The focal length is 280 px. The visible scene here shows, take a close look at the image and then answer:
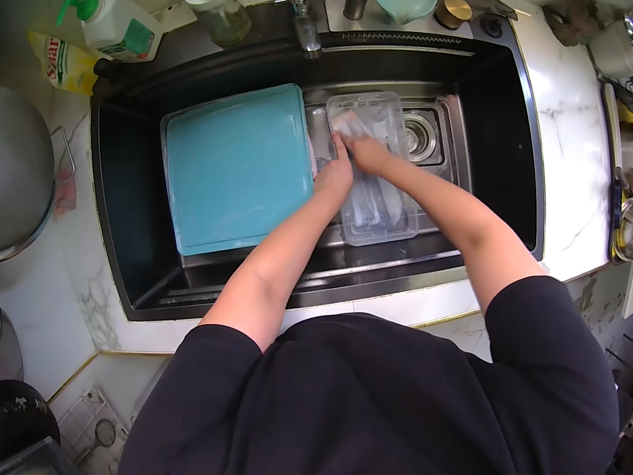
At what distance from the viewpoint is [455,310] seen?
0.387m

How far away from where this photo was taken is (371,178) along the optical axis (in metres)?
0.548

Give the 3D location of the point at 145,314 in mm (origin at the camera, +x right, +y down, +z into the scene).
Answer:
(-288, 125, 386)

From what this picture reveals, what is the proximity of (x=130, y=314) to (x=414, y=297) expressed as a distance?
0.473 metres

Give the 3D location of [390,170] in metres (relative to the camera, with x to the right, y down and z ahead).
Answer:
(0.120, -0.111, 0.434)

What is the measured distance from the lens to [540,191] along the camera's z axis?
352mm

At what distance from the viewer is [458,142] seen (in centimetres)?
53.9

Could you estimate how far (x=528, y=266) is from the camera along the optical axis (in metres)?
0.205

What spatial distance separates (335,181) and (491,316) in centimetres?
32.7

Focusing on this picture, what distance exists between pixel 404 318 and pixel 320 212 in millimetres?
198

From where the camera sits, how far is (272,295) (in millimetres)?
284

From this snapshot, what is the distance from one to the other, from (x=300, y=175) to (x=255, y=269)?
253 millimetres

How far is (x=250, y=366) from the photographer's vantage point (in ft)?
0.664

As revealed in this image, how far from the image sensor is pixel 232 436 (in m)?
0.132

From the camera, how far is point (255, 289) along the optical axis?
0.881 feet

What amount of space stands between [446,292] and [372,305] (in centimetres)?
11.9

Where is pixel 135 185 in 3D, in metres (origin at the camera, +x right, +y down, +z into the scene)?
(-0.400, -0.118, 0.508)
